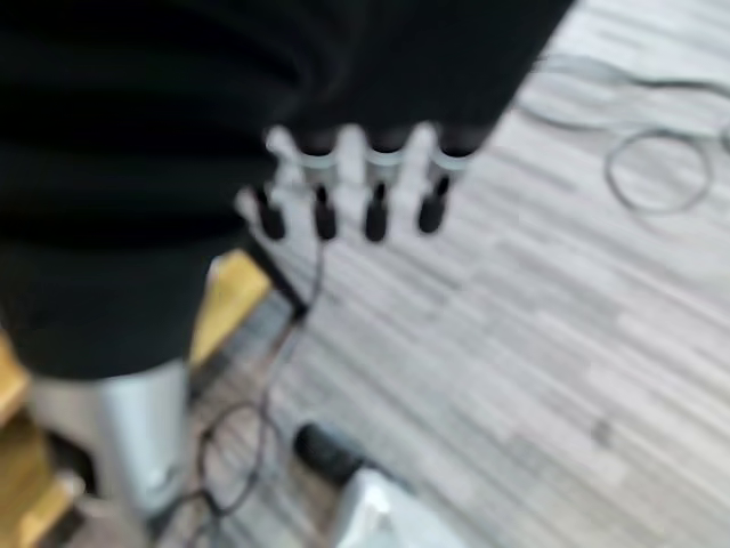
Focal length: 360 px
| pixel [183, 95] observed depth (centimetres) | 7.4 |
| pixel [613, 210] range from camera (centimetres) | 67.1 |
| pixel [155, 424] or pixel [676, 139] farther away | pixel [676, 139] |
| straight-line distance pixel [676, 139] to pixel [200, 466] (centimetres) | 107.7 |
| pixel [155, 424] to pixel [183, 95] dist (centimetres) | 10.8 |
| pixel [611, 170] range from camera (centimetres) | 70.5 |
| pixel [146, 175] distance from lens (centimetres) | 7.8 |
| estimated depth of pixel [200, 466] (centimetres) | 57.3 |
